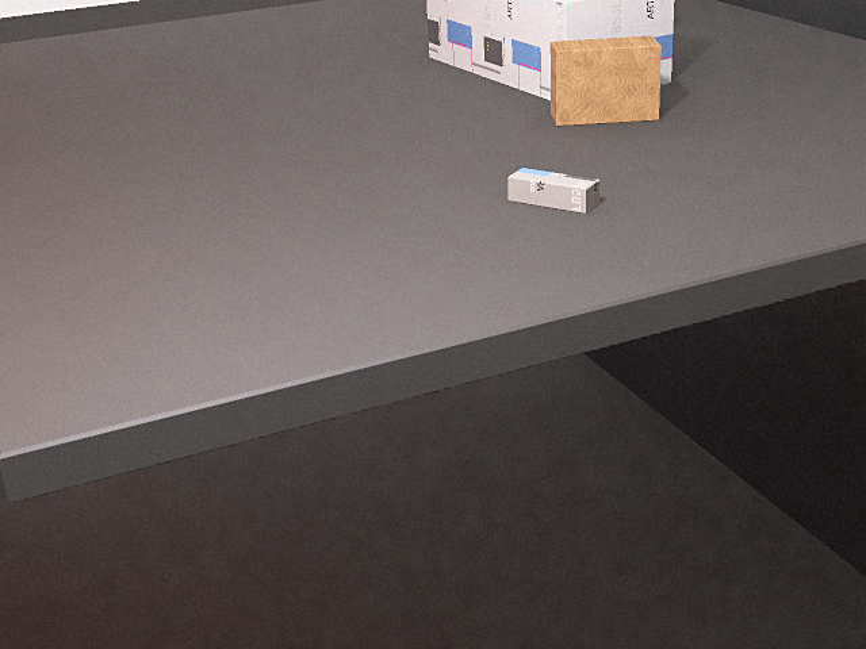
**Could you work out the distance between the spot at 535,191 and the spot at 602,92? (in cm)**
approx. 20.7 cm

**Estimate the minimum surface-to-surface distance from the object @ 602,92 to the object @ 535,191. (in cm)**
approx. 16.6 cm

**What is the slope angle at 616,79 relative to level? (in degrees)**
approx. 90°

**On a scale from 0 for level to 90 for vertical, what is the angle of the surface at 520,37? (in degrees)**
approx. 90°

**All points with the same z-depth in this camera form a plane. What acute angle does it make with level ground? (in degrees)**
approx. 64°

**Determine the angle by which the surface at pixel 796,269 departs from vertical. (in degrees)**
approx. 0°

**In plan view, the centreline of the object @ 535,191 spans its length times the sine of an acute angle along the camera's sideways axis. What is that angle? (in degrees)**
approx. 56°

